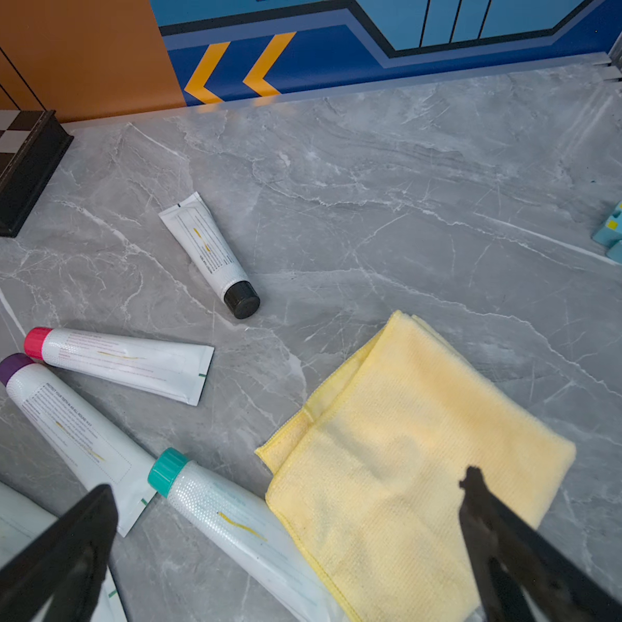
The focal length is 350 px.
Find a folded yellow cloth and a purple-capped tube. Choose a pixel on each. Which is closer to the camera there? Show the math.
Folded yellow cloth: at (409, 447), depth ~ 25.4 cm
Purple-capped tube: at (71, 425), depth ~ 28.0 cm
Compare the depths: 25.4 < 28.0
Closer: folded yellow cloth
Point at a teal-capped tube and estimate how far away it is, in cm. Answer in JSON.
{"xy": [232, 517], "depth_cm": 23.5}
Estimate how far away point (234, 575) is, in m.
0.24
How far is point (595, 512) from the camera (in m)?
0.23
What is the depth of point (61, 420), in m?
0.28
